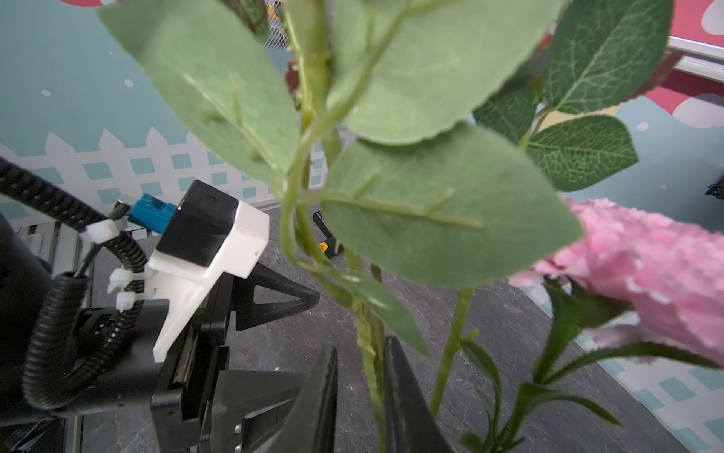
- do i go right to grab the pink carnation? Yes or no?
- yes
- Vertically, in the tool's frame, how far is it from the tool tip's line to the pink carnation?
- 4.8 centimetres up
